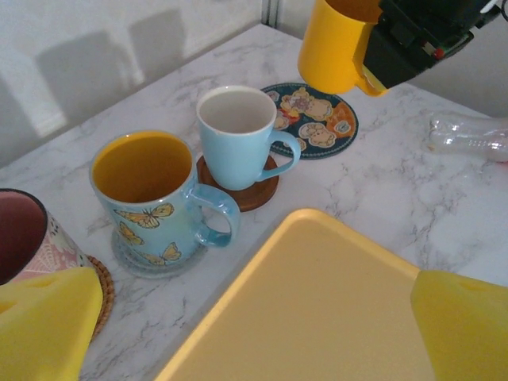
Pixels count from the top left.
**How far are the gripper fingertips from the patterned coaster at [313, 119]?
a. 428 mm
b. 263 mm
c. 161 mm
d. 99 mm**
a

**how much sideways and how much vertical for the gripper to target the yellow tray at [317, 302]
a. 61 mm right, 179 mm down
b. 61 mm left, 179 mm up
c. 61 mm left, 179 mm down
d. 61 mm right, 179 mm up**
a

**is the pink cup at [20, 230] left of the jaws
a. No
b. Yes**
b

**In which lateral direction, left or right, does the yellow cup at [333, 44] sit relative to the gripper?
a. right
b. left**
a

**Fingertips to the wooden coaster at [258, 194], what's the distance?
a. 156 mm
b. 290 mm**
b

**How much up or down, in tool terms, separates the jaws' aim from the yellow cup at [333, 44]?
a. 47 mm up
b. 47 mm down**
a

**How far forward, along the gripper's axis, is the yellow cup at [333, 44] from the tips of the jaws?
a. 958 mm
b. 1793 mm
c. 274 mm
d. 512 mm**
c

